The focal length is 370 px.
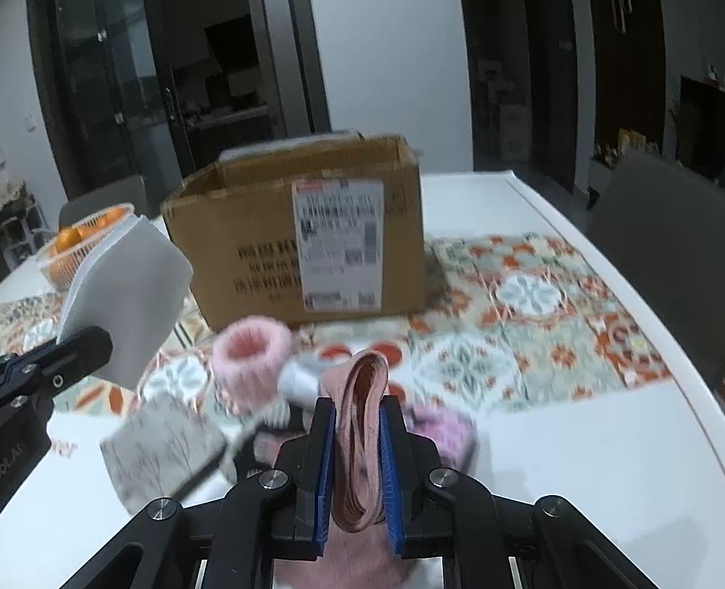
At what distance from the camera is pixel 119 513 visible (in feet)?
0.653

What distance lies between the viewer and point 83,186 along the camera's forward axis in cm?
161.6

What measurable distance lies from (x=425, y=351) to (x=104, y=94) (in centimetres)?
205.4

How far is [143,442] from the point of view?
224 mm

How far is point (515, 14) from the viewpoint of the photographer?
8.267ft

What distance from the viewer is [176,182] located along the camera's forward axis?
1.866 meters

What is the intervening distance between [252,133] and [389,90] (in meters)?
2.286

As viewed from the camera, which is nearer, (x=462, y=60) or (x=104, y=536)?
(x=104, y=536)

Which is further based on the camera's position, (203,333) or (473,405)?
(203,333)

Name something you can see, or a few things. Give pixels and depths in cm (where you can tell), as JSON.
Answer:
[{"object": "white shipping label", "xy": [338, 246], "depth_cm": 31.2}, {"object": "grey branch-print pouch", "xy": [165, 443], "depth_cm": 23.2}, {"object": "pink towel", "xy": [359, 407], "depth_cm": 12.4}, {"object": "pink fluffy band", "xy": [251, 353]}]

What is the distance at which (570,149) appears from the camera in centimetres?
242.2

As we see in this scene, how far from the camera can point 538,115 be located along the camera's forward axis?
113.28 inches

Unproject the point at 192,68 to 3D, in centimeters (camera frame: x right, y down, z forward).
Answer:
(-170.5, -232.8, 295.4)

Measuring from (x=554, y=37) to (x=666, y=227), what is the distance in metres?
2.938

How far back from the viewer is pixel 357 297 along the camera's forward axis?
343mm

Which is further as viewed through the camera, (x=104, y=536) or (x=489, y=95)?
(x=489, y=95)

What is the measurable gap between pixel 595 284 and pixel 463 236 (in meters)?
0.191

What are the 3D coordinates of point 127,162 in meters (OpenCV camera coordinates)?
(-1.244, -0.716, 1.583)
